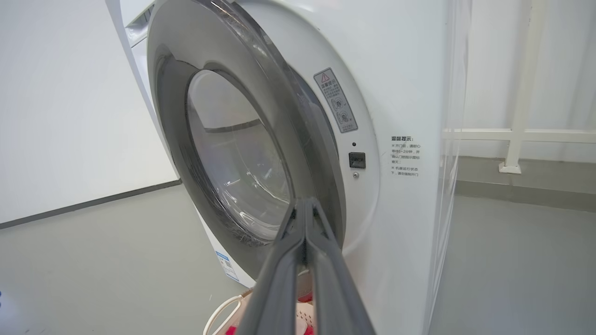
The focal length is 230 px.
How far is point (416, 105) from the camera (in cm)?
23.1
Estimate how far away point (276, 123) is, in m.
0.214
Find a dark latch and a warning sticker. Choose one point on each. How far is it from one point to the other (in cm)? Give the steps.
Dark latch: at (357, 161), depth ~ 31.7 cm
Warning sticker: at (336, 100), depth ~ 29.5 cm
Difference in the image plane ~ 8.2 cm
Depth difference = 31.7 - 29.5 = 2.2 cm
Straight-line distance = sqrt(difference in the image plane**2 + depth difference**2) = sqrt(8.2**2 + 2.2**2) = 8.5 cm
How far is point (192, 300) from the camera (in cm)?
78.4
